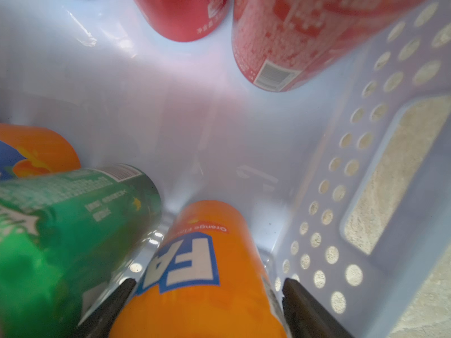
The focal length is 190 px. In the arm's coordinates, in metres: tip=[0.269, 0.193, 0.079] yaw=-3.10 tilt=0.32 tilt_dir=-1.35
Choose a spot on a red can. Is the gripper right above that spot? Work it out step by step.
Red can: pixel (292, 37)
Where the gripper would land: (215, 231)
Error right in the image ≈ 0.029 m
Error up in the image ≈ 0.100 m
Image right, in the arm's axes = (cos(yaw), sin(yaw)) = (cos(-3.10), sin(-3.10)) = (-0.999, -0.042)
Image up, in the arm's axes = (-sin(yaw), cos(yaw)) = (0.042, -0.999)
Move = error right × image right + error up × image up = 0.029 × (-0.999, -0.042) + 0.100 × (0.042, -0.999) = (-0.025, -0.101) m
Target = tip + move = (0.269, 0.193) + (-0.025, -0.101) = (0.244, 0.092) m
Length of the move = √((-0.025)² + (-0.101)²) = 0.104 m
Lined up (within 0.02 m)? 0.104 ≥ 0.02, so no
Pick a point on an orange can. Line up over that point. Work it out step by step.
Orange can: pixel (203, 292)
Where the gripper would land: (215, 231)
Error right in the image ≈ 0.000 m
Error up in the image ≈ 0.023 m (measured in the arm's xy plane; from this camera angle, the point appears below the landing spot)
Image right, in the arm's axes = (cos(yaw), sin(yaw)) = (cos(-3.10), sin(-3.10)) = (-0.999, -0.042)
Image up, in the arm's axes = (-sin(yaw), cos(yaw)) = (0.042, -0.999)
Move = error right × image right + error up × image up = 0.000 × (-0.999, -0.042) + 0.023 × (0.042, -0.999) = (0.001, -0.023) m
Target = tip + move = (0.269, 0.193) + (0.001, -0.023) = (0.270, 0.170) m
Length of the move = √(0.001² + (-0.023)²) = 0.023 m
Lined up already (within 0.02 m)? 0.023 ≥ 0.02, so no
